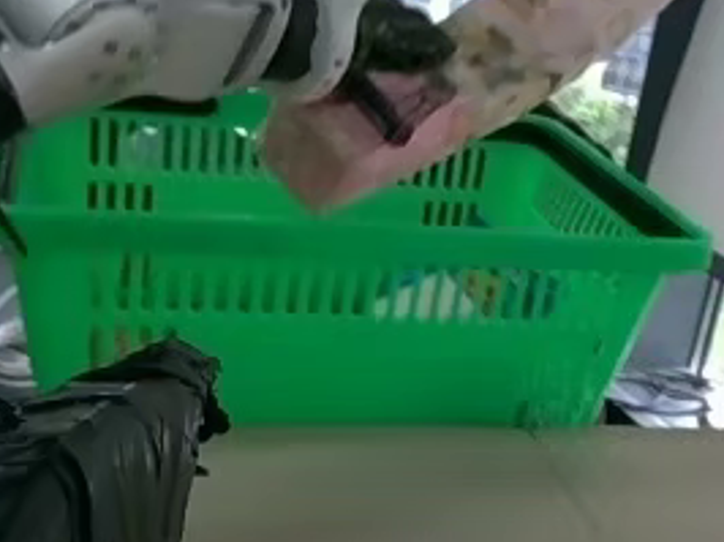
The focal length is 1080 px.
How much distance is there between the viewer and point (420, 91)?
0.507 m

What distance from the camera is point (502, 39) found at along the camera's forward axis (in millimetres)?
536

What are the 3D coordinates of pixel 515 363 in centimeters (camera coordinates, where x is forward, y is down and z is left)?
(62.2, 5.4, -9.0)

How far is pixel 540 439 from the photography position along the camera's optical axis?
1.995ft

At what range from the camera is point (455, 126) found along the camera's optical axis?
52.5 cm

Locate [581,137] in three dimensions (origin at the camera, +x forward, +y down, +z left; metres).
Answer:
(0.786, -0.098, -0.162)

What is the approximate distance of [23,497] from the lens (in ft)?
0.229

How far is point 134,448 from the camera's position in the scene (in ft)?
0.275

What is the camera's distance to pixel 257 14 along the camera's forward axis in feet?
1.316

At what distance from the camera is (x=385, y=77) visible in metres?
0.497

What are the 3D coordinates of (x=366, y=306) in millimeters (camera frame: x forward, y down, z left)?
(591, 20, -3)

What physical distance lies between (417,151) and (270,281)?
111mm

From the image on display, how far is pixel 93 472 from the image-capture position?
76 millimetres
